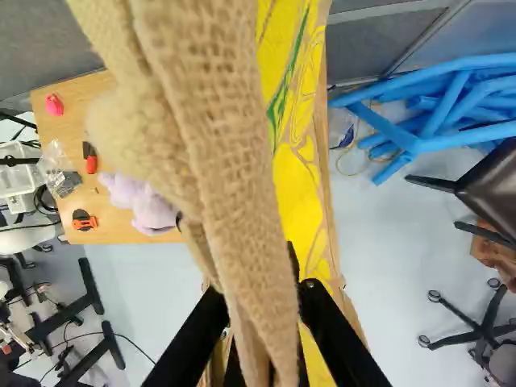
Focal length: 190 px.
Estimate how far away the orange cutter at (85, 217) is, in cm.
77.8
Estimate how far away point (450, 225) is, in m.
1.207
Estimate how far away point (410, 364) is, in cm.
144.1
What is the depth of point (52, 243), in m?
1.767
